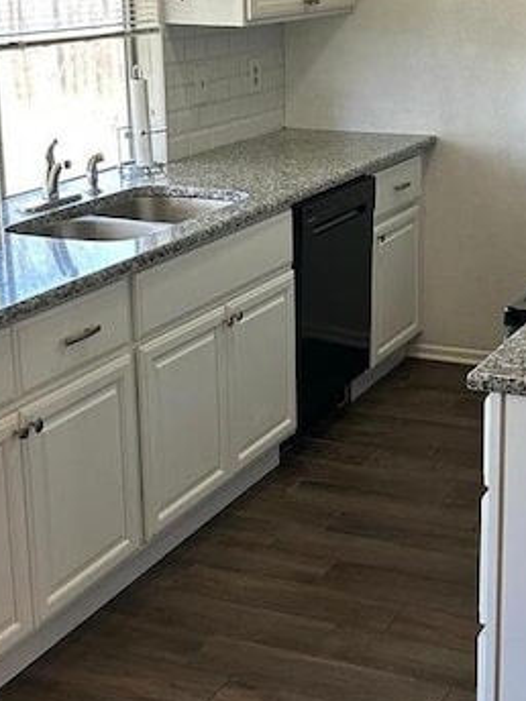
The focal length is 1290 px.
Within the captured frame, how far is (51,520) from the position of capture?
3.00 meters

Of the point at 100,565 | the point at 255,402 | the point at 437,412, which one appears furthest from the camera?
the point at 437,412

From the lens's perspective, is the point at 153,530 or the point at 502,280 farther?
the point at 502,280

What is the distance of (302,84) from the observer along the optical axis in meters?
5.09

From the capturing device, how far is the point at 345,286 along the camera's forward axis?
14.2 ft

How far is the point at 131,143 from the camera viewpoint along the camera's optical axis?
417cm

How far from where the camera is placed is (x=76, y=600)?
3156mm

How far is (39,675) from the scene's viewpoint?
120 inches

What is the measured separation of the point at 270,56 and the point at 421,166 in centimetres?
73

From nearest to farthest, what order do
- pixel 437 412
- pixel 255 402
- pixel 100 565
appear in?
1. pixel 100 565
2. pixel 255 402
3. pixel 437 412

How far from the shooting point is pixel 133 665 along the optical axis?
3.07 meters

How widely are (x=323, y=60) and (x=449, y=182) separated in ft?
2.29

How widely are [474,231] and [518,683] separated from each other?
279cm

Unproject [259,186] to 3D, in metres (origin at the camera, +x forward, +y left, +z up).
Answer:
(3.97, 0.01, 0.51)

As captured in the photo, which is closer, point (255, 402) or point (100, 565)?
point (100, 565)

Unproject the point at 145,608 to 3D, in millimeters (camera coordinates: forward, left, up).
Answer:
(3334, 294, -652)

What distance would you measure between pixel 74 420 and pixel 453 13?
2.51 meters

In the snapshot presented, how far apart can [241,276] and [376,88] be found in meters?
1.58

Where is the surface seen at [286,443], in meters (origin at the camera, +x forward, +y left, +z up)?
(4.24, -0.08, -0.30)

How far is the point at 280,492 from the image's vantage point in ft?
13.1

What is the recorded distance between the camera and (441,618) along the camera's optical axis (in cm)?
321

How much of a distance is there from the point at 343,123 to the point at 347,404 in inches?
45.5
